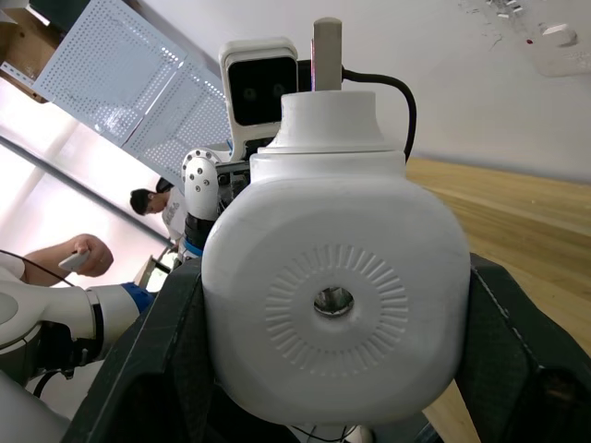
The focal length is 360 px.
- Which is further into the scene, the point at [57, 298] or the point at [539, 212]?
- The point at [539, 212].
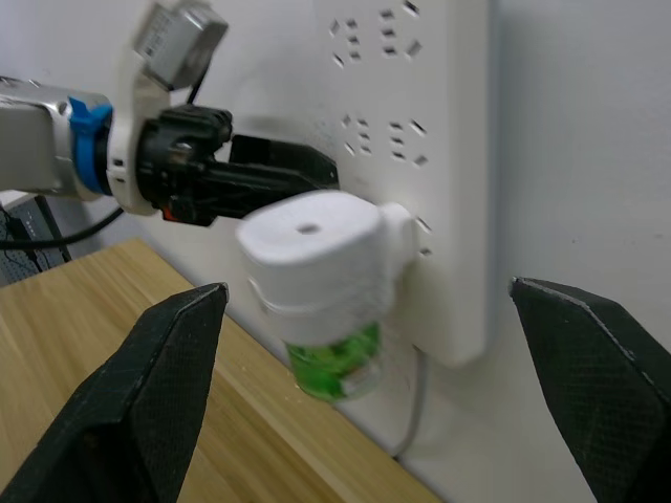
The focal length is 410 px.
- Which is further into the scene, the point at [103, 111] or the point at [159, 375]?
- The point at [103, 111].
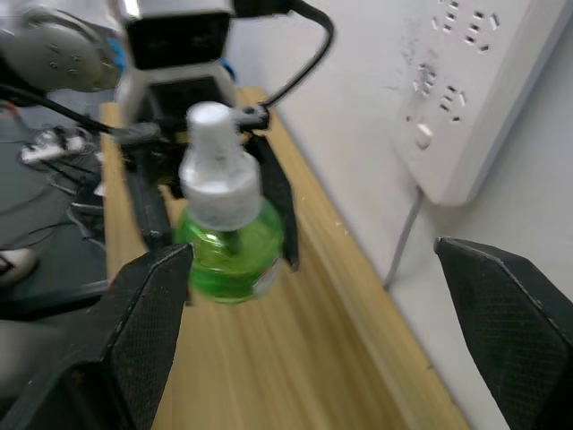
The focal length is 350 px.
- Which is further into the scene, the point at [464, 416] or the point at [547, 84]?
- The point at [464, 416].
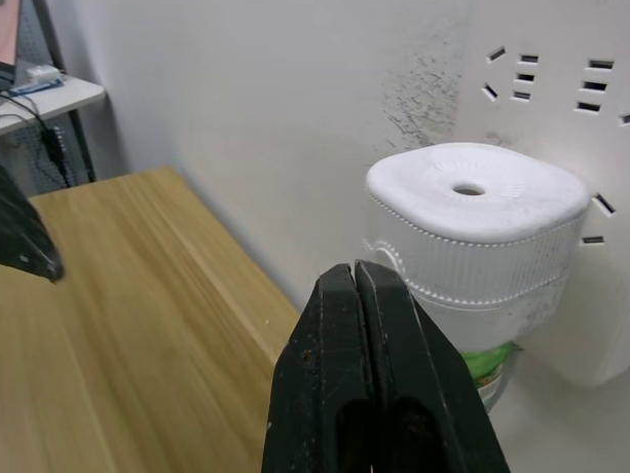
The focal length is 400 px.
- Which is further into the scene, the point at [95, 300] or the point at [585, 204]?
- The point at [95, 300].
